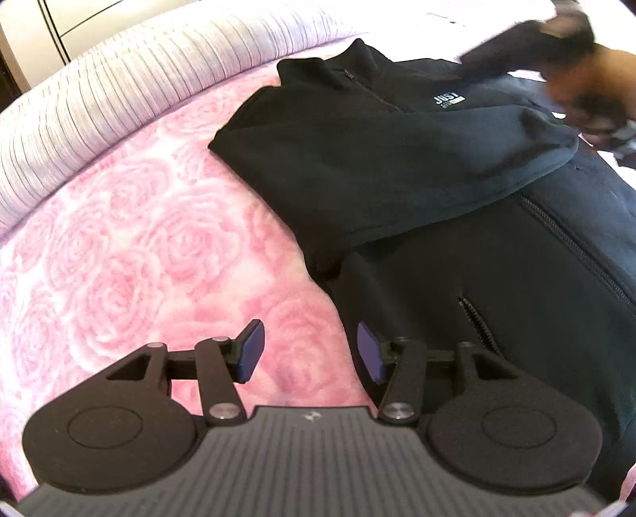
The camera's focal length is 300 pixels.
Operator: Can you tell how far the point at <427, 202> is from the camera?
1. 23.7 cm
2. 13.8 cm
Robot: 1
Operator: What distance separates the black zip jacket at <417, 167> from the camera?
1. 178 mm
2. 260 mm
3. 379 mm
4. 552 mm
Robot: 2
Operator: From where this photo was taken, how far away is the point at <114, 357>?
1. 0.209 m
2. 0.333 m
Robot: 1
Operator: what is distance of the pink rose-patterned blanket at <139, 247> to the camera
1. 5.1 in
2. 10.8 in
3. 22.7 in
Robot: 2
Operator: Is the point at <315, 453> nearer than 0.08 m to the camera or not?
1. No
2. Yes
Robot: 2
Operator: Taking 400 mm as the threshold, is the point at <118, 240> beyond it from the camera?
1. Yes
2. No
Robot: 2
